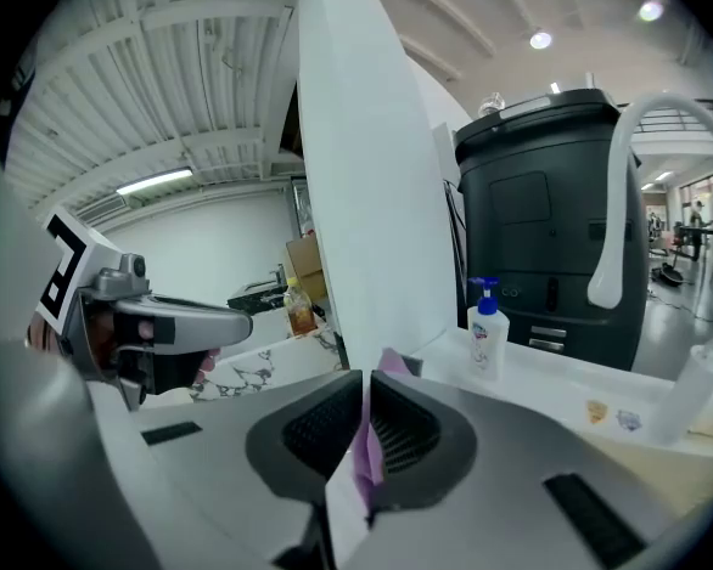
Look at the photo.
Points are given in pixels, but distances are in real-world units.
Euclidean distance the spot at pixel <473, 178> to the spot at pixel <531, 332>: 0.478m.
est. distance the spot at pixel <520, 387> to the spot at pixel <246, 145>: 3.397m.
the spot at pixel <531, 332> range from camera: 0.373m.
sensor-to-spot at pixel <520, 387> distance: 0.199m.
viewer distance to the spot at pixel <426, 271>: 0.356m.
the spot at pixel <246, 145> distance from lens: 2.058m.
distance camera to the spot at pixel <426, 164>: 0.337m.
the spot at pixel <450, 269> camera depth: 0.398m.
